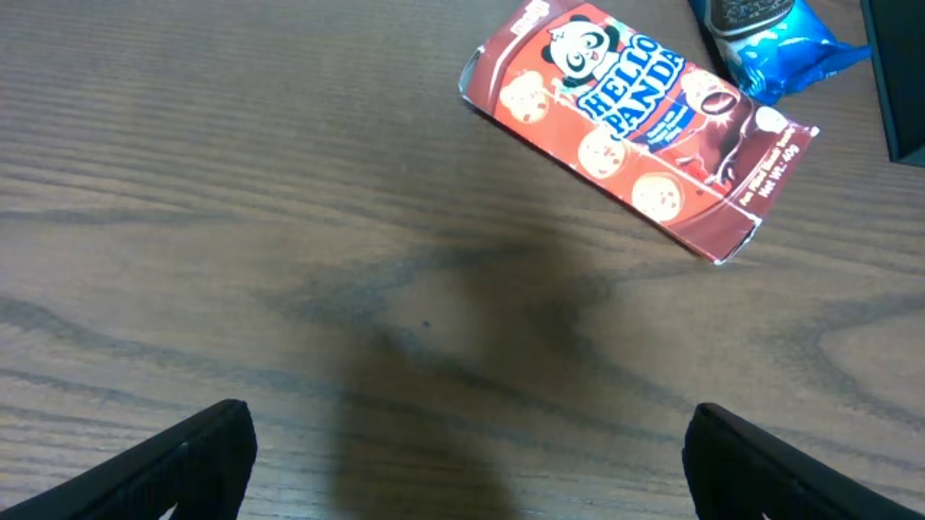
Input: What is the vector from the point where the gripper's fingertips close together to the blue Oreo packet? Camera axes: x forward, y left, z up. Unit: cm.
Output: (12.8, -15.3, 13.5)
